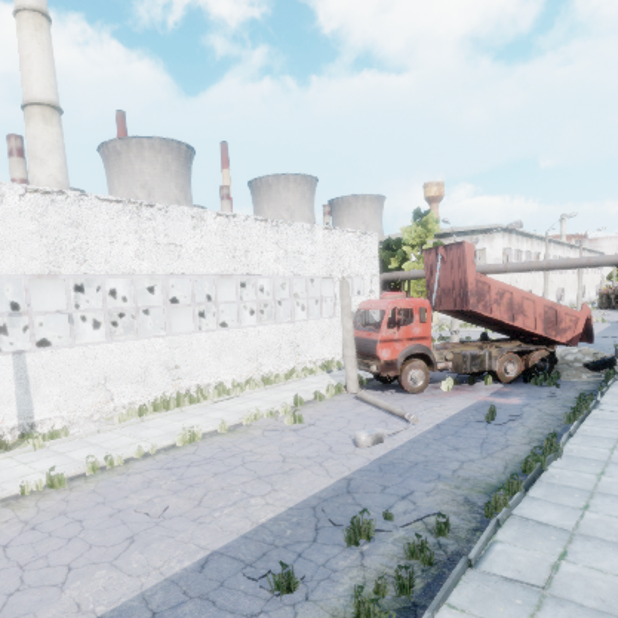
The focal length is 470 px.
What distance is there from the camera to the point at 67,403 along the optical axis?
15.6m

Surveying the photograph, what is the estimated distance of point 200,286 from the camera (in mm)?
43459

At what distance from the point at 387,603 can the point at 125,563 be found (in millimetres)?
4088

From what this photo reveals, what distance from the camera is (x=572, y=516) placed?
825 centimetres

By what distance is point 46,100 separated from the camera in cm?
3409

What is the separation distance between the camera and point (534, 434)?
42.9 ft

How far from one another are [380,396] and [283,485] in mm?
9281

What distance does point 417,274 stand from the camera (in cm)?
3171

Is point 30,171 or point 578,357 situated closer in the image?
point 578,357

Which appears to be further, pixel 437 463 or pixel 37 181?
pixel 37 181

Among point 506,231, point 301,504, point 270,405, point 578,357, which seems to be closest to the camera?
point 301,504

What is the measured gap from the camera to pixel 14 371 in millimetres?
14314

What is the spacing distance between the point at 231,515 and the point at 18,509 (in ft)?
15.0

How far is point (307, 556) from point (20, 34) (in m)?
40.5

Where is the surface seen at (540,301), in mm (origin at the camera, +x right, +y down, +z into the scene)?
(9409, -178, 20162)

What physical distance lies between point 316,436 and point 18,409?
9.52m

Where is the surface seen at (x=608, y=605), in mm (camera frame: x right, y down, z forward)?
(3785, 3778, 5893)

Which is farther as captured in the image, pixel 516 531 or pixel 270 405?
pixel 270 405

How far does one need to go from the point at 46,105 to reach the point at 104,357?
2605 cm

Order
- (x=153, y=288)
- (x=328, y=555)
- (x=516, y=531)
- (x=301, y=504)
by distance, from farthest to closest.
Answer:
(x=153, y=288) → (x=301, y=504) → (x=516, y=531) → (x=328, y=555)

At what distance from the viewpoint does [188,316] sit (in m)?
27.9

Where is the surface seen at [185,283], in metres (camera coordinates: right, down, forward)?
(-11.06, -2.06, 42.13)

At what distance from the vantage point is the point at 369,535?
296 inches
